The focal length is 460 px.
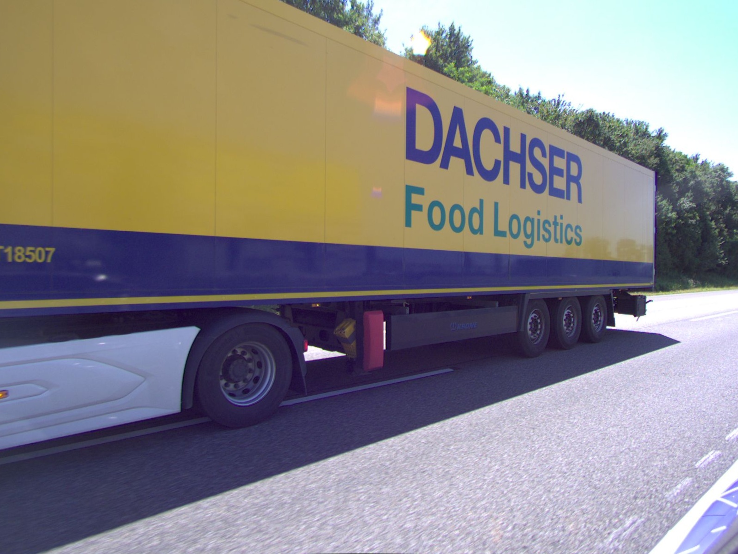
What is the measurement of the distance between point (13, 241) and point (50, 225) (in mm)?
357

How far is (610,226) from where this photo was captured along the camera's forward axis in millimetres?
9790

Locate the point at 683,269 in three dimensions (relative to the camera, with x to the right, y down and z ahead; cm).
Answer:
(3443, -76, 5049)

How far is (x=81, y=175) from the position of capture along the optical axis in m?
3.36

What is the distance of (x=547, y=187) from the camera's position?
7992mm

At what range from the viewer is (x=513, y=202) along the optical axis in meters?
7.26

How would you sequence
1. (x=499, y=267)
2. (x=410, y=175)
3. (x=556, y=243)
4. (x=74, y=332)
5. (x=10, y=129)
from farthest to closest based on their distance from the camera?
(x=556, y=243), (x=499, y=267), (x=410, y=175), (x=74, y=332), (x=10, y=129)

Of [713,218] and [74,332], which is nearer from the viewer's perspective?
[74,332]

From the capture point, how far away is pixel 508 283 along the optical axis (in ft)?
23.6

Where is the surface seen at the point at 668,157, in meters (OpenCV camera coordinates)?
(31.66, -12.12, 48.67)

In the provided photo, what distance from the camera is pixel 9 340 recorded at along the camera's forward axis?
3373mm

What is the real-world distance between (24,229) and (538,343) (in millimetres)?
7291

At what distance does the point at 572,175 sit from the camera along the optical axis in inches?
339

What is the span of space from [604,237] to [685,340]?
2954mm

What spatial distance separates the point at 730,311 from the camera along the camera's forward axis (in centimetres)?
1722

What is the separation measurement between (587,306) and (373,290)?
20.7 feet

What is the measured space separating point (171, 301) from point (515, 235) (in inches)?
211

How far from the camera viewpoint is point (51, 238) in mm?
3469

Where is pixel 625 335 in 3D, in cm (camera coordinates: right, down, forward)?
(591, 129, 1061)

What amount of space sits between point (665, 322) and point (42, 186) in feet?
50.1

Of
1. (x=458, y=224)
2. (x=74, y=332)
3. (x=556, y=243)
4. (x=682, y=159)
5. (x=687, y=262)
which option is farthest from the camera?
(x=682, y=159)

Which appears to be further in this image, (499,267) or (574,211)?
(574,211)

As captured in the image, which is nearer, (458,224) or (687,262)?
(458,224)
